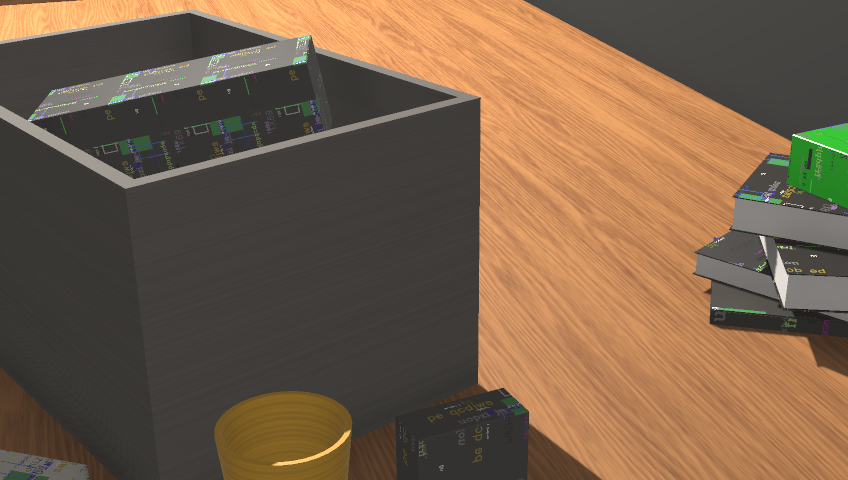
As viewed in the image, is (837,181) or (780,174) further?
(780,174)

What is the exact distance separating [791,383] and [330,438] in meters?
0.388

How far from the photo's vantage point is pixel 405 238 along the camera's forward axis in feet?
2.544

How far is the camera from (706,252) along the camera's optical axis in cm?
100.0

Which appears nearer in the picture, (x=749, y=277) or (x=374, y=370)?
(x=374, y=370)

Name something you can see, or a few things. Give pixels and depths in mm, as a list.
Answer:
- box (193, 108): 789 mm

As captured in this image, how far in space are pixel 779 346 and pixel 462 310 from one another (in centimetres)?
26.7

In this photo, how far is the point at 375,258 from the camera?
0.763m

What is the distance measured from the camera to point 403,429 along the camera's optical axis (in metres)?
0.663

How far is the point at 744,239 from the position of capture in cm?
102.5

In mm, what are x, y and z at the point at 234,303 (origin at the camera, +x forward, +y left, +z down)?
(699, 113, 38)

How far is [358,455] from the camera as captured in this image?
783 millimetres

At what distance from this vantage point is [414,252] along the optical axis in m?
0.785

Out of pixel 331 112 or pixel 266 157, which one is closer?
pixel 266 157

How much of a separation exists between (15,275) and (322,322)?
9.02 inches

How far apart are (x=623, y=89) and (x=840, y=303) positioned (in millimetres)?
744

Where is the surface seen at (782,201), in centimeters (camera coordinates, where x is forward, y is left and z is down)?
(94.1, -28.9, -3.1)

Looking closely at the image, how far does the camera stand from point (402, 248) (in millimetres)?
776
